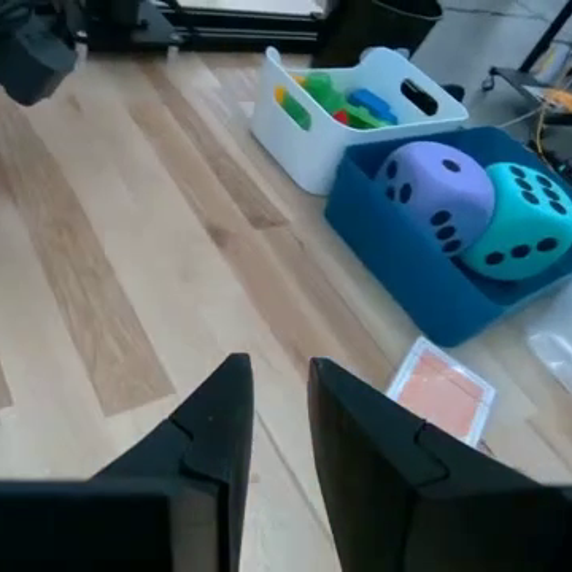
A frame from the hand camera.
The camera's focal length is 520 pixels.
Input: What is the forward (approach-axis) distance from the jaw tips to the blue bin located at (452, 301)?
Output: 265 millimetres
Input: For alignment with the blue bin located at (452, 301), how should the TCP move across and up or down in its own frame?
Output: right 153 millimetres; down 90 millimetres
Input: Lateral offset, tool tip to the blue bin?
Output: right 153 millimetres
